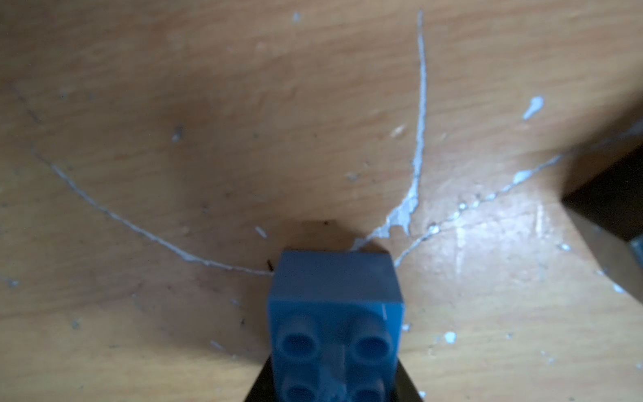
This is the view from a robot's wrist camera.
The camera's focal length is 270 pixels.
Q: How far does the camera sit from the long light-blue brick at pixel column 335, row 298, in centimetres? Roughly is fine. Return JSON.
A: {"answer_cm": 6}
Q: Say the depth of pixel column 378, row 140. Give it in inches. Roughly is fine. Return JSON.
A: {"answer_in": 3}
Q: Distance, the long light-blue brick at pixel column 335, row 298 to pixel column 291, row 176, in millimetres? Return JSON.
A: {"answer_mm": 30}
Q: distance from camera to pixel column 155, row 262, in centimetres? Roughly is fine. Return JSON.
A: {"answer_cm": 8}
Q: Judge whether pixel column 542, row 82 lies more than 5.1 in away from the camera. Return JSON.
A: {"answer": false}
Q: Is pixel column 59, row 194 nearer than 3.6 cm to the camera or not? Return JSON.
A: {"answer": false}
